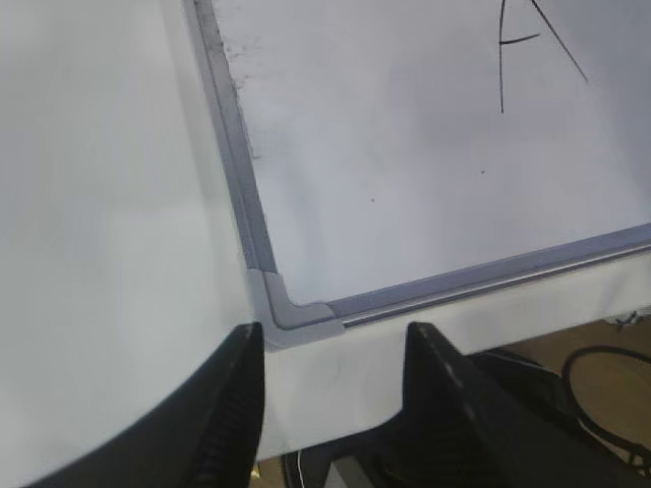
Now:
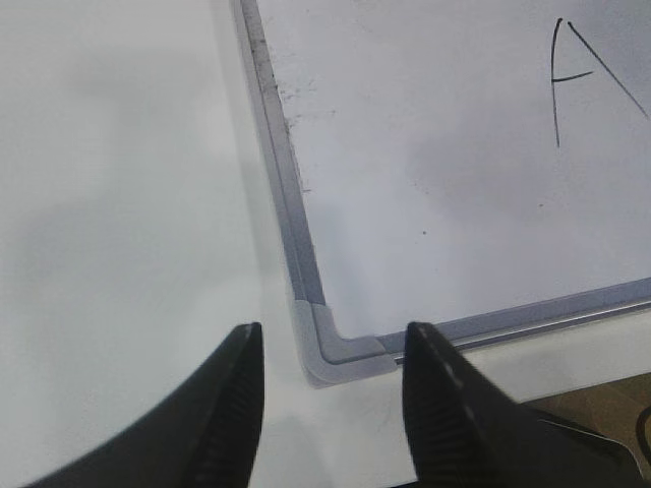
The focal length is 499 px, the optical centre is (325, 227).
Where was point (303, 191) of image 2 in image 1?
[253, 158]
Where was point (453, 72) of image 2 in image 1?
[404, 32]
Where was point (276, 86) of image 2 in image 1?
[221, 44]
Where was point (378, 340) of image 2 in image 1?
[328, 305]
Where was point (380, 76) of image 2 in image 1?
[331, 35]
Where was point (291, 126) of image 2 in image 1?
[239, 88]
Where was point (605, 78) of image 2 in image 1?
[551, 41]
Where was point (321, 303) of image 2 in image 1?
[273, 271]
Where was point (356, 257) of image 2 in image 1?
[307, 225]
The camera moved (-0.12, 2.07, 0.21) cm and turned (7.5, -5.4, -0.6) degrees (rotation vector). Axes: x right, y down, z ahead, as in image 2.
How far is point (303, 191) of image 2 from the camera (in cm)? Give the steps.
Same point in image 1: (253, 158)
Lens distortion: small
With the camera's turn undone = (253, 158) rotated by (-7.5, 5.4, 0.6) degrees = (301, 224)
Shift in y = 224 - 191 = 33 px
Pixels from centre = 224 - 227 = -3 px
Depth = (focal length * move down - pixels from centre * move ahead) / shift = (499 * 2.07 - (-3) * 0.21) / 33 = (1032.93 - (-0.63)) / 33 = 1033.56 / 33 = 31.3 cm
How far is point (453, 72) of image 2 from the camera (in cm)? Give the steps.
Same point in image 1: (404, 32)
Lens distortion: small
With the camera's turn undone = (404, 32) rotated by (-7.5, 5.4, 0.6) degrees = (451, 102)
Shift in y = 102 - 72 = 30 px
Pixels from centre = 102 - 227 = -125 px
Depth = (focal length * move down - pixels from centre * move ahead) / shift = (499 * 2.07 - (-125) * 0.21) / 30 = (1032.93 - (-26.25)) / 30 = 1059.18 / 30 = 35.3 cm
